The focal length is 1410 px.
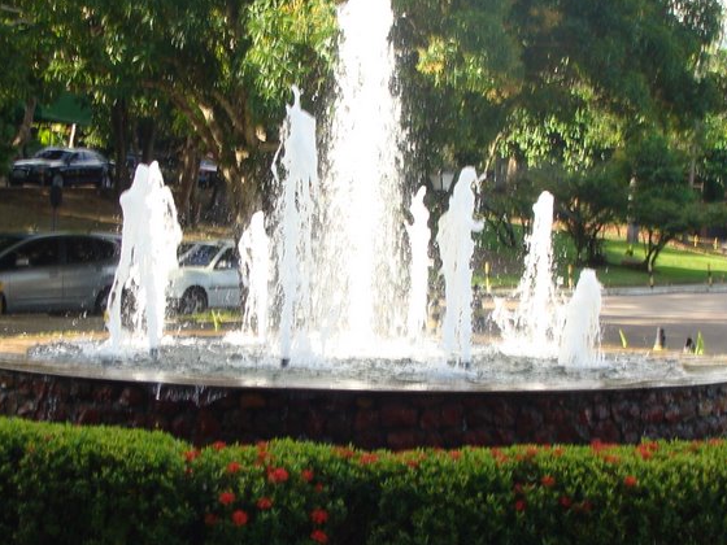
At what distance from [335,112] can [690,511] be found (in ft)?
45.3

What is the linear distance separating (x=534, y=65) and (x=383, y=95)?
6222 mm

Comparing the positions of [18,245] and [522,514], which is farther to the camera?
[18,245]

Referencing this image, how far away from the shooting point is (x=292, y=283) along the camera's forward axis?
11.5 meters

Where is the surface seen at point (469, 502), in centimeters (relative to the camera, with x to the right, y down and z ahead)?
(46, 101, 616)

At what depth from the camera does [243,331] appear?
1498 centimetres

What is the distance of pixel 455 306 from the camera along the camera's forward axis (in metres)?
11.7

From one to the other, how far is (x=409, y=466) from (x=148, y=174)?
8275mm

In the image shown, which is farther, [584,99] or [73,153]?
[73,153]

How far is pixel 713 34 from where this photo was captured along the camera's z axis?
2493 centimetres

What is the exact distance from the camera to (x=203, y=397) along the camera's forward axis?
803 centimetres

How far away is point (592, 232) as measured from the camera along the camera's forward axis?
47.2 meters

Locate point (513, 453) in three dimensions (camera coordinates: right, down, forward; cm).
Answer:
(70, 85, 661)

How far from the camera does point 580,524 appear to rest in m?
6.21

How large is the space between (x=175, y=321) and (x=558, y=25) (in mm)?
7337

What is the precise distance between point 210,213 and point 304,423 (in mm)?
40590

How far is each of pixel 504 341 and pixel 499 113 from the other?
707 cm

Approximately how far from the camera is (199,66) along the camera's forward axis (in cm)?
2145

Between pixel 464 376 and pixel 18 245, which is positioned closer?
pixel 464 376

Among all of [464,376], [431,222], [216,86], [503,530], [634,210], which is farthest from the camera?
[634,210]

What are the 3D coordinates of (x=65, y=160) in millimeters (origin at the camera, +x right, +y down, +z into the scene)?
(-10783, -4063, 50837)

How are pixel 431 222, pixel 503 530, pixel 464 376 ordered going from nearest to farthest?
1. pixel 503 530
2. pixel 464 376
3. pixel 431 222

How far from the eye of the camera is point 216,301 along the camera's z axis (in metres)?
25.4
